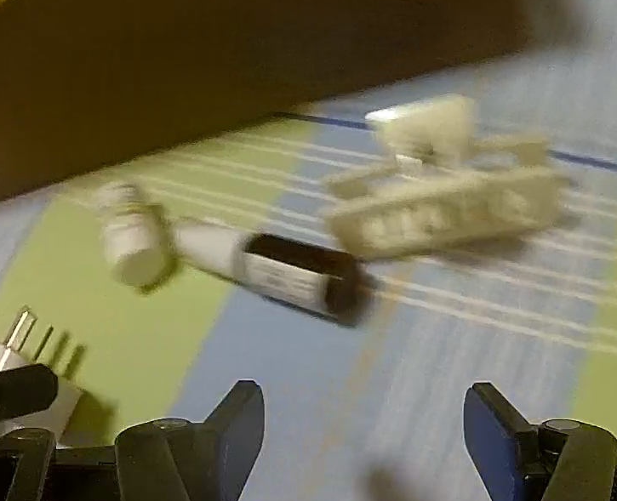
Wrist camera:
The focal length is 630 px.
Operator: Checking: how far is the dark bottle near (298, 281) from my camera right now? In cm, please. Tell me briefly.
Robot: Roughly 23.5 cm from the viewpoint.
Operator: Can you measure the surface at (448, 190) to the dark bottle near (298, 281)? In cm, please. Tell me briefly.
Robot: That's roughly 6.5 cm.
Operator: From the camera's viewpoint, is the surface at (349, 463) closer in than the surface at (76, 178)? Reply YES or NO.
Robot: YES
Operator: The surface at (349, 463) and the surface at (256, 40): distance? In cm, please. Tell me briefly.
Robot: Close to 17.8 cm.
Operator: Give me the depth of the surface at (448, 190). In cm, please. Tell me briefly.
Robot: I'd estimate 21.2 cm.
